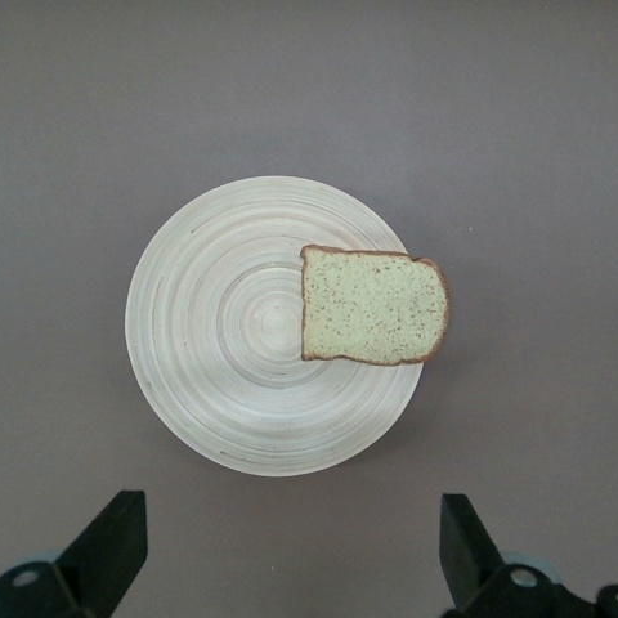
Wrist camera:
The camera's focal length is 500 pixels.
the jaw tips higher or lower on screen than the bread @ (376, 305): Lower.
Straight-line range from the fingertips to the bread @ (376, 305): 32.5 centimetres.
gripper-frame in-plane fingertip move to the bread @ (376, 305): 5.7 centimetres to the right; 4.3 centimetres up.
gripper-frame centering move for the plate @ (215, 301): 10.5 centimetres to the left; 4.4 centimetres up.
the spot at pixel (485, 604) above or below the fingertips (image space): Below.
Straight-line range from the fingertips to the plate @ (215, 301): 37.1 centimetres.
